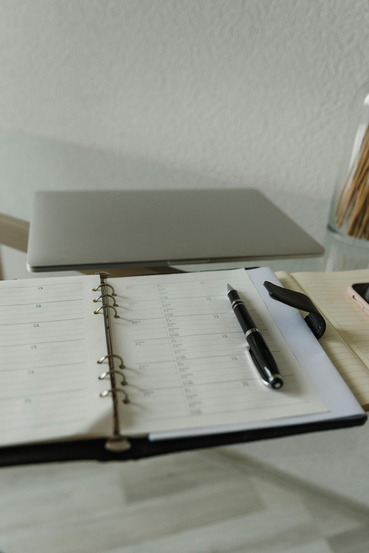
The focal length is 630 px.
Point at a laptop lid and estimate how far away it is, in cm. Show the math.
Pixel: (159, 228)
Edge pixels: (31, 230), (319, 244)
Span in the image = √((319 − 31)² + (244 − 230)²) = 288 px
Actual span ≈ 32.3 cm
Distance = focal length × actual span ÷ span in the image = 630 × 32.3 ÷ 288 = 70.7 cm
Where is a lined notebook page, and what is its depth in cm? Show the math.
Pixel: (199, 355)
Edge pixels: (117, 309), (320, 412)
Span in the image = √((320 − 117)² + (412 − 309)²) = 228 px
Actual span ≈ 17.4 cm
Distance = focal length × actual span ÷ span in the image = 630 × 17.4 ÷ 228 = 48.1 cm
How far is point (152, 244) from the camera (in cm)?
66.7
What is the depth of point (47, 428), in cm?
41.6
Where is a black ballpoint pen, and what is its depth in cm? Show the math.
Pixel: (255, 343)
Edge pixels: (228, 284), (277, 388)
Span in the image = √((277 − 228)² + (388 − 284)²) = 115 px
Actual span ≈ 8.8 cm
Distance = focal length × actual span ÷ span in the image = 630 × 8.8 ÷ 115 = 48.2 cm
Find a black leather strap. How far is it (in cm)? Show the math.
Pixel: (299, 304)
Edge pixels: (265, 280), (325, 328)
Span in the image = √((325 − 265)² + (328 − 280)²) = 77 px
Actual span ≈ 6.3 cm
Distance = focal length × actual span ÷ span in the image = 630 × 6.3 ÷ 77 = 51.5 cm
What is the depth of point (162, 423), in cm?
42.9
